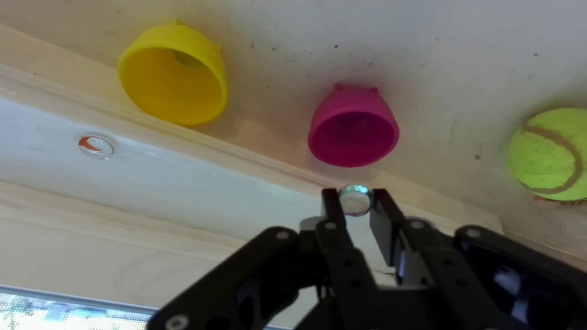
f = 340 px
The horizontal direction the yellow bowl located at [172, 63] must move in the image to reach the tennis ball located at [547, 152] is right.
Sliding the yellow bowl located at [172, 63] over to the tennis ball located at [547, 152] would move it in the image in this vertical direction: down.
